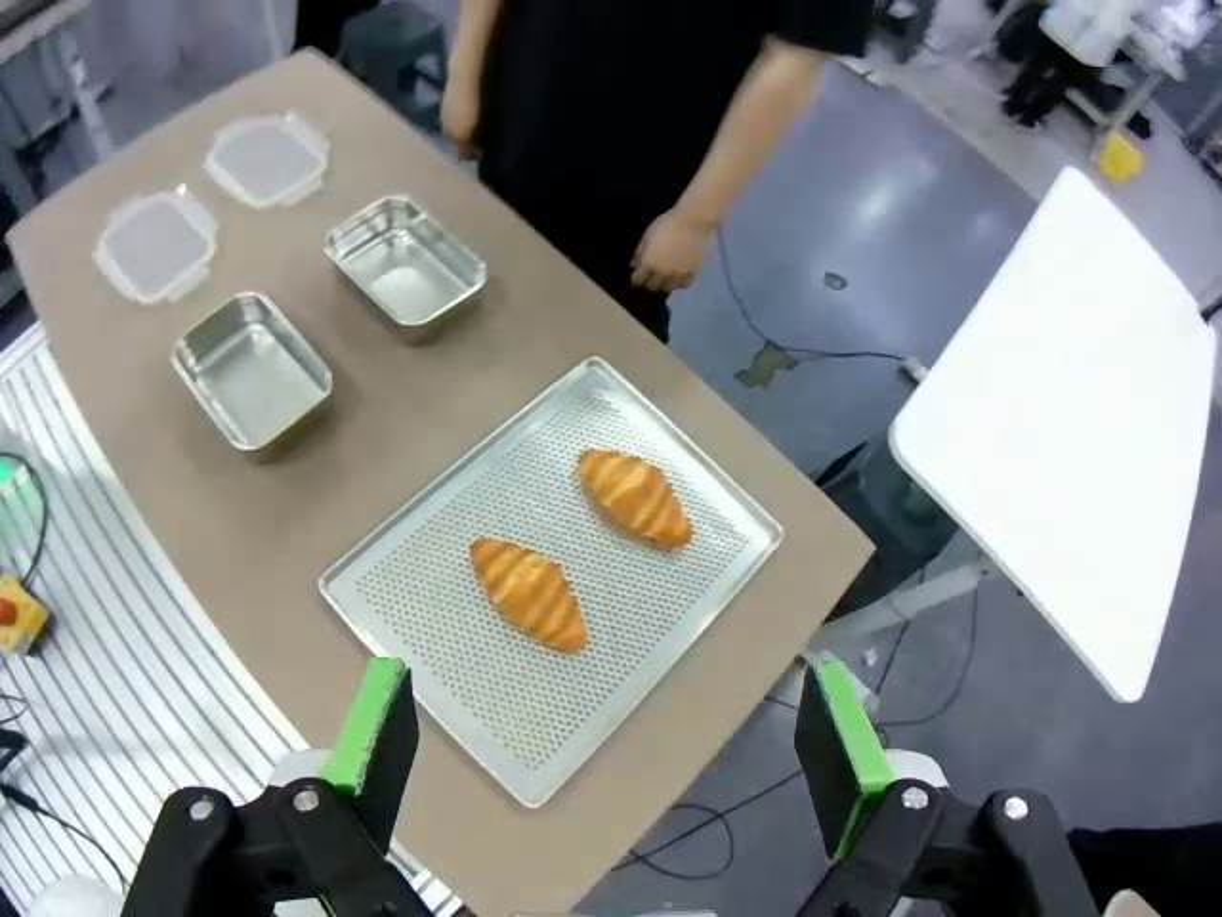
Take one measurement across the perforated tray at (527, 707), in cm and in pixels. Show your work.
Physical size ≈ 30.6 cm
Edge pixels: (453, 467), (661, 675)
Size in pixels = √((661 - 453)² + (675 - 467)²) = 294 px
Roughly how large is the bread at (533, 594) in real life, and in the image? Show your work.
Physical size ≈ 14.5 cm
Edge pixels: (478, 539), (584, 644)
Size in pixels = √((584 - 478)² + (644 - 539)²) = 149 px
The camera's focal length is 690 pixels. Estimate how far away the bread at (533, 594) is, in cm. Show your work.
Distance from the camera = focal length × physical size / size in pixels = 690 × 14.5 / 149 = 67.1 cm
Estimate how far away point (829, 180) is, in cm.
241.0
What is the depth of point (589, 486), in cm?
71.9
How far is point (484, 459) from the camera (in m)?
0.732
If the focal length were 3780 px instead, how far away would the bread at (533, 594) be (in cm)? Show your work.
Distance from the camera = focal length × physical size / size in pixels = 3780 × 14.5 / 149 = 367.9 cm
